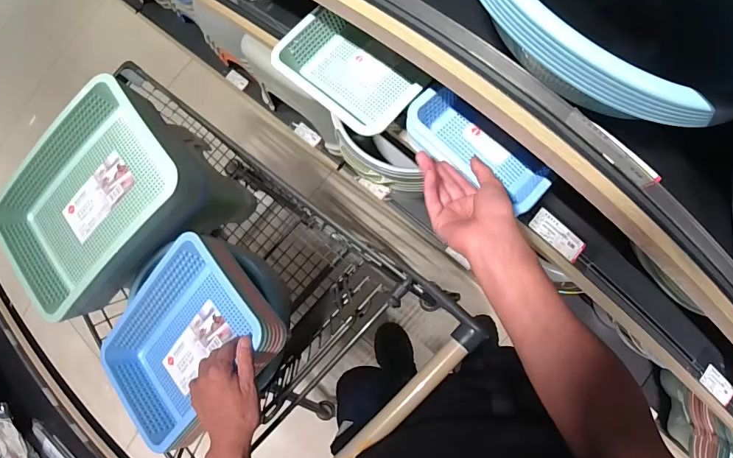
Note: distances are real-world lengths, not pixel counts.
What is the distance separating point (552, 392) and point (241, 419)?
33.4 cm

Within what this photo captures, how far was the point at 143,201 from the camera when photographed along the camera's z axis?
0.58 m

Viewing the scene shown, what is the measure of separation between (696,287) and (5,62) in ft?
9.22

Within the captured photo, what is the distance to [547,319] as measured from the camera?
38.4 cm

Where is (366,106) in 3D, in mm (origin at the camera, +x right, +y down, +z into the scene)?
(-1, -197, 711)

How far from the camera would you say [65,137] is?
1.873 ft

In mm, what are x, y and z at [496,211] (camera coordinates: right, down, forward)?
(131, -18, 449)

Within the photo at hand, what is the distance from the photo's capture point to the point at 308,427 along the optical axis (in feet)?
4.11

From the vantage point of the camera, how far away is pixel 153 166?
1.996ft

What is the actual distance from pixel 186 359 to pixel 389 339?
2.697ft

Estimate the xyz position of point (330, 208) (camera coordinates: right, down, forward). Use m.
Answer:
(-0.116, -0.068, 1.456)

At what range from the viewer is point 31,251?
578mm

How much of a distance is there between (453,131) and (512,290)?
285 millimetres

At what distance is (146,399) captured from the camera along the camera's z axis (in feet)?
1.97

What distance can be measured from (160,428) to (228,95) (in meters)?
1.23

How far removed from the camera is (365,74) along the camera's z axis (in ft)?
2.38

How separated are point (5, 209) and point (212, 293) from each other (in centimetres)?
38.7

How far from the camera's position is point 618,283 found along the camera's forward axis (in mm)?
650
